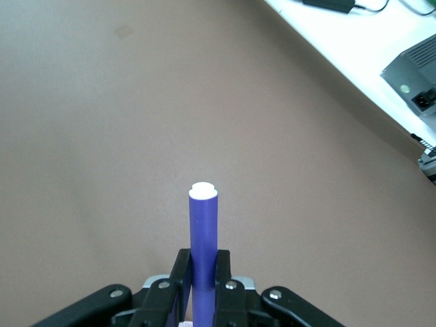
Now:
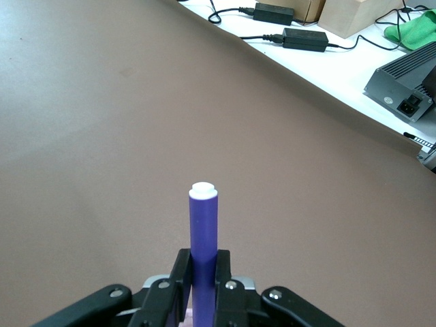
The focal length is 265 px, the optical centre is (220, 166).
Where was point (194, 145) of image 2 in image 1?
[196, 134]
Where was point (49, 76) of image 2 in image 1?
[31, 31]
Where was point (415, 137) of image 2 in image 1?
[421, 140]
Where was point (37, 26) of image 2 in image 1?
out of view
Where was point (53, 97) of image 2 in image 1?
[40, 61]
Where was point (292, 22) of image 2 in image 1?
out of view
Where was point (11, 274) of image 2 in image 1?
[22, 266]
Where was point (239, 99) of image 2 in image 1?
[247, 76]
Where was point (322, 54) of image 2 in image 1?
[345, 16]
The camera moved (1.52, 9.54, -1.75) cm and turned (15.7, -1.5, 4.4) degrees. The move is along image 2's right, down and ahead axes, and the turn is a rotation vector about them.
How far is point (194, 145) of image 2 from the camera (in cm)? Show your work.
Match in image 1: (196, 134)
Lens distortion: small
Corrected for the turn = (196, 134) rotated by (-15.7, 1.5, -4.4) degrees = (203, 209)
Disparity in y = 209 - 145 = 64 px
Pixels from centre = 209 - 166 = 43 px
Depth = (focal length * move down - pixels from centre * move ahead) / disparity = (265 * 9.54 - 43 * (-1.75)) / 64 = (2528.1 - (-75.25)) / 64 = 2603.35 / 64 = 40.7 cm
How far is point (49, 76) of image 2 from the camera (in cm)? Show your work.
Match in image 1: (31, 31)
Lens distortion: small
Corrected for the turn = (31, 31) rotated by (-15.7, 1.5, -4.4) degrees = (50, 127)
Disparity in y = 127 - 76 = 51 px
Pixels from centre = 127 - 166 = -39 px
Depth = (focal length * move down - pixels from centre * move ahead) / disparity = (265 * 9.54 - (-39) * (-1.75)) / 51 = (2528.1 - 68.25) / 51 = 2459.85 / 51 = 48.2 cm
